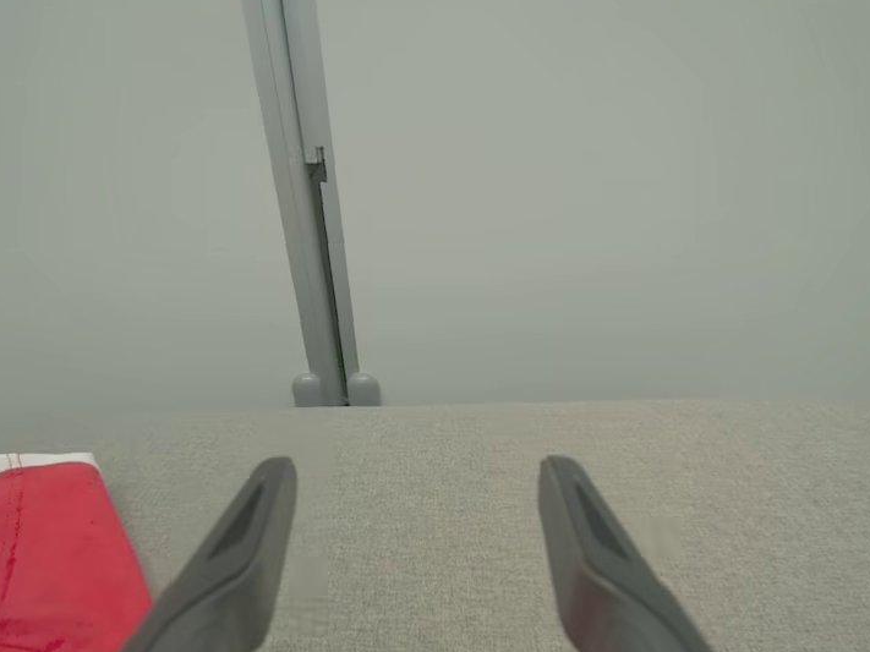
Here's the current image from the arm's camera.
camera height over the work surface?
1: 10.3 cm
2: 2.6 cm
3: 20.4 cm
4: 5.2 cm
3: 20.4 cm
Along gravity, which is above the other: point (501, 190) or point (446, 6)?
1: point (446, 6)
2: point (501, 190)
1: point (446, 6)
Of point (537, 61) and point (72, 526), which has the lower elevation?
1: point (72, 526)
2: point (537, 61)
1: point (72, 526)
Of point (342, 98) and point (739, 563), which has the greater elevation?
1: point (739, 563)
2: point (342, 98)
2: point (342, 98)
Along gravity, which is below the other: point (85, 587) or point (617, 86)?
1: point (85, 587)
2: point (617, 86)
1: point (85, 587)
